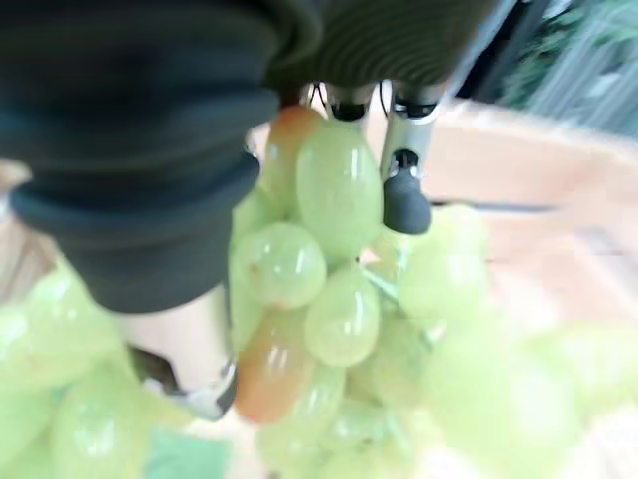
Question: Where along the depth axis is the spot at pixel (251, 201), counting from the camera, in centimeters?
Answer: approximately 10.4 cm

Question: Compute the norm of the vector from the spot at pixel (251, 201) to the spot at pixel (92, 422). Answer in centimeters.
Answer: approximately 7.5 cm

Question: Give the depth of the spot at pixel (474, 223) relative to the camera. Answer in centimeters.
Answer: approximately 11.7 cm

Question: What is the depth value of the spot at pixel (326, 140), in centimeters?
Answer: approximately 9.3 cm

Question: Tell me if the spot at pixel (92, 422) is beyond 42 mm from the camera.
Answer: yep

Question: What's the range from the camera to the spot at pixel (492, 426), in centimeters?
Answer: approximately 9.0 cm

